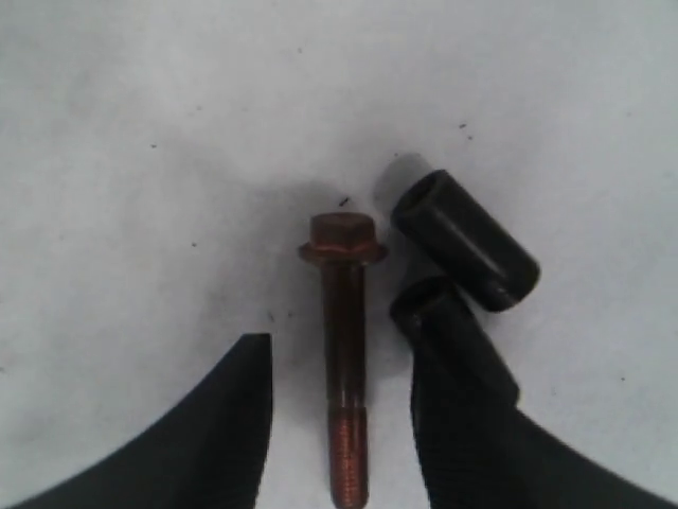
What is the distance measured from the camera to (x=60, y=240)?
0.117 m

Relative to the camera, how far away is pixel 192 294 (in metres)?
0.123

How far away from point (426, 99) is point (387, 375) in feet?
0.231

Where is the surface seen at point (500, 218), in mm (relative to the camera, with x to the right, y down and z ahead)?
(41, -3, 135)

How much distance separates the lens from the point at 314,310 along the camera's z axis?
0.129 metres

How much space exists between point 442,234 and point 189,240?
58 mm

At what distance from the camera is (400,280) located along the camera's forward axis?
5.22 inches

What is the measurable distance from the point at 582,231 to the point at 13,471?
15.1cm

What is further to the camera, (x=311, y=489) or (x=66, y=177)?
(x=311, y=489)

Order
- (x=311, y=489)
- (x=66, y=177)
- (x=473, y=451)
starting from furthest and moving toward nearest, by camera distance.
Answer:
(x=311, y=489)
(x=66, y=177)
(x=473, y=451)

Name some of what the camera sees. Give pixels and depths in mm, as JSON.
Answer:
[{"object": "sleeve", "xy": [466, 239], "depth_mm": 115}, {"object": "flat-lying bolt", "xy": [346, 308], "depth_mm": 119}]

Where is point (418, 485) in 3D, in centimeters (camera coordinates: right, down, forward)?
(2.1, 6.8, 14.1)

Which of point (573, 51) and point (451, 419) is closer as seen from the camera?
point (451, 419)

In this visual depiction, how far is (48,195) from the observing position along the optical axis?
0.115 metres

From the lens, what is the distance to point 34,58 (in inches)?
4.37

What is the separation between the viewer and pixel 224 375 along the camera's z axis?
0.094 metres

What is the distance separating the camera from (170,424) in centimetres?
7.9

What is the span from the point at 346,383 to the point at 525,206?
6.4 centimetres
